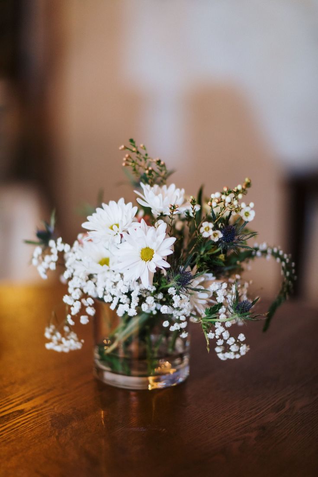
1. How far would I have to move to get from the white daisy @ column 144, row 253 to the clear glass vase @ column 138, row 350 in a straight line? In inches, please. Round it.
about 5 inches
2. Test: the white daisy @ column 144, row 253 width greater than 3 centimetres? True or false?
true
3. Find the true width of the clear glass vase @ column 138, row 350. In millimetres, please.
about 96 millimetres
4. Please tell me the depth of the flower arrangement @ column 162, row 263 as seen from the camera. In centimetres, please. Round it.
about 58 centimetres
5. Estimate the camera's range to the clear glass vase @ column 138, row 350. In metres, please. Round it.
about 0.67 metres
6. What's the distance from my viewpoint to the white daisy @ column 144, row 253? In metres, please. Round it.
about 0.59 metres
